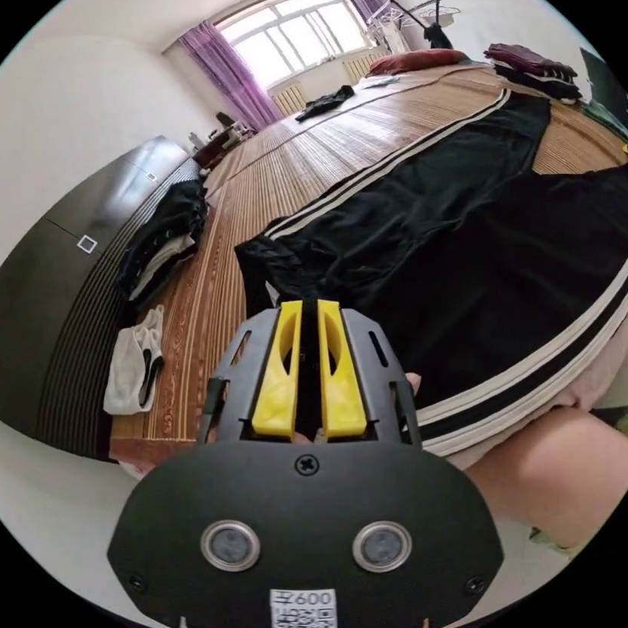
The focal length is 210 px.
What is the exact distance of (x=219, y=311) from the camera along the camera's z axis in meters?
0.478

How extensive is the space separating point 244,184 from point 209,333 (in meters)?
0.773

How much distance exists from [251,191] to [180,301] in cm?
52.7

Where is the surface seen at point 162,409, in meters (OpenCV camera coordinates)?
(-0.366, 0.240, 0.414)

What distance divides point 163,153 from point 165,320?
2120 mm

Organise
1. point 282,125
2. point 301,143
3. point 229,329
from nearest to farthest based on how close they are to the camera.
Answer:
1. point 229,329
2. point 301,143
3. point 282,125

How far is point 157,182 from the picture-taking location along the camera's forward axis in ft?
4.189

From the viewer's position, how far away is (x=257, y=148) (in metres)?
1.191

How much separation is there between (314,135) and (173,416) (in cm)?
123.6

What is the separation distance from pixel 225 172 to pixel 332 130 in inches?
35.65

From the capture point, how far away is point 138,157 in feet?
3.738

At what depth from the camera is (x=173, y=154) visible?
1585 millimetres

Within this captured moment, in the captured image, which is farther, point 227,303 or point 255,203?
point 255,203

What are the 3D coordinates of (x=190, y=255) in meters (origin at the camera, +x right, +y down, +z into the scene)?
(-0.486, -0.224, 0.735)

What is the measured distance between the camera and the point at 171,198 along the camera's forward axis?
0.682m

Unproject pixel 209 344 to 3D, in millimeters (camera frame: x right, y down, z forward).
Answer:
(-231, 70, 439)

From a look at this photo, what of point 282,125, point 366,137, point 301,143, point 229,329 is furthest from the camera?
point 282,125

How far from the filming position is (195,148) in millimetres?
2047

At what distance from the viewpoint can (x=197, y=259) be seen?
696mm

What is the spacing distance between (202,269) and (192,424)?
1.577ft

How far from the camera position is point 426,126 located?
49.0 centimetres

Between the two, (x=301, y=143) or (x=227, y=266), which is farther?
(x=301, y=143)

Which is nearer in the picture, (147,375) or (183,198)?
(147,375)
